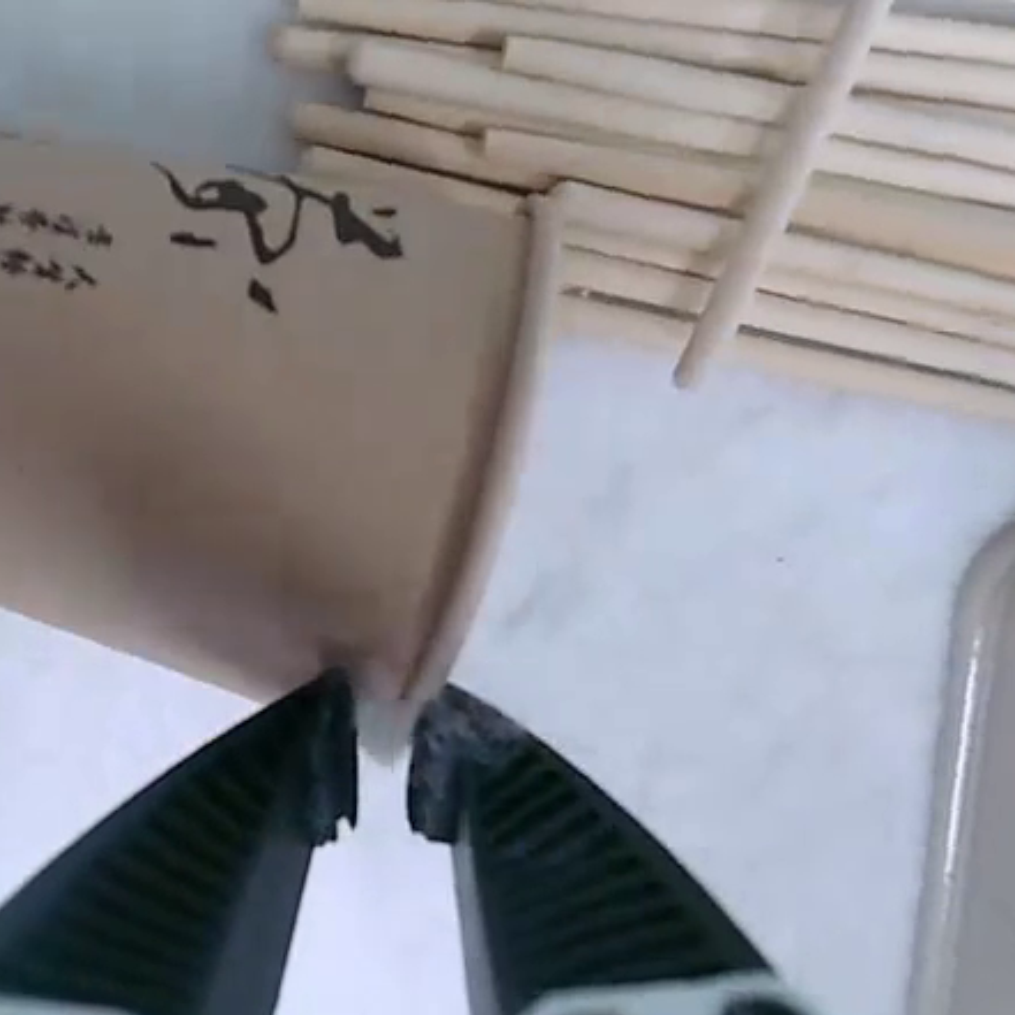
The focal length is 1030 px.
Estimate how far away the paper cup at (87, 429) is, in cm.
13.5
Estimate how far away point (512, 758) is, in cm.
11.6
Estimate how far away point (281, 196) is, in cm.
12.9
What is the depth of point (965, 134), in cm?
16.0
